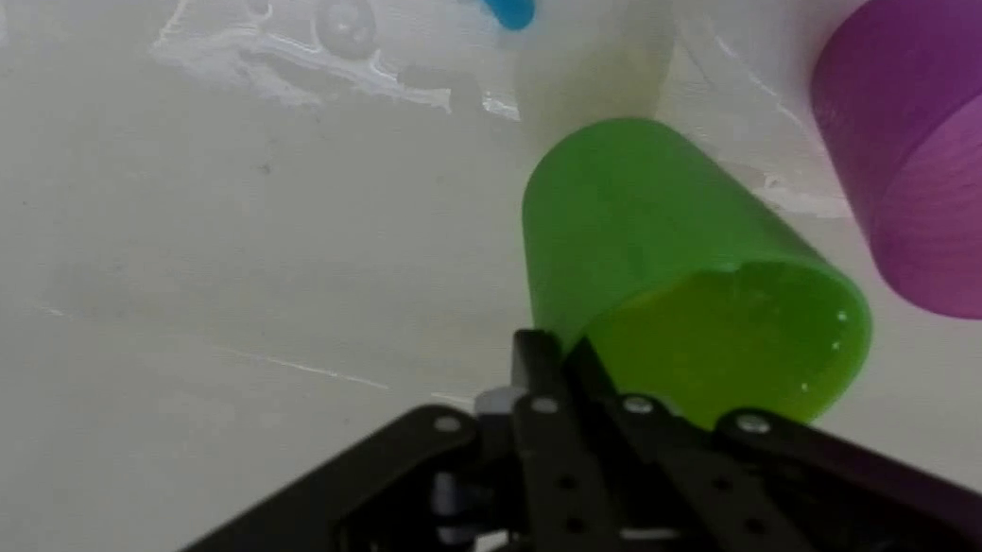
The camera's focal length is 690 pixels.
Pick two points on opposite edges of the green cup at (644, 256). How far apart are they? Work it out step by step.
Actual size ≈ 10.1 cm
Endpoints: (531, 175), (839, 396)
Size in pixels = sqrt((839 - 531)^2 + (396 - 175)^2) = 379 px
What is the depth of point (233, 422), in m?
0.320
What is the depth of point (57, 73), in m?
0.251
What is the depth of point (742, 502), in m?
0.093
